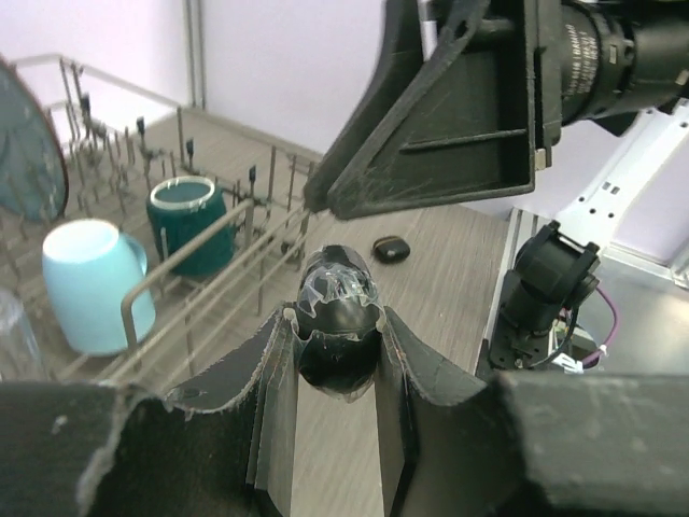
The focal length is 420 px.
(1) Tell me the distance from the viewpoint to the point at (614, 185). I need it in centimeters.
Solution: approximately 44.7 cm
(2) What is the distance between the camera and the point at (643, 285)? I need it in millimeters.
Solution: approximately 693 mm
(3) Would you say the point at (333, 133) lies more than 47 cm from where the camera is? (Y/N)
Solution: Y
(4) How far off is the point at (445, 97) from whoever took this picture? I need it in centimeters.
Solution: approximately 15.8 cm
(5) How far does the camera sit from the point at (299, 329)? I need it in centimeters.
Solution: approximately 11.9 cm
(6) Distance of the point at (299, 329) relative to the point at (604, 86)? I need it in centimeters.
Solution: approximately 18.0 cm
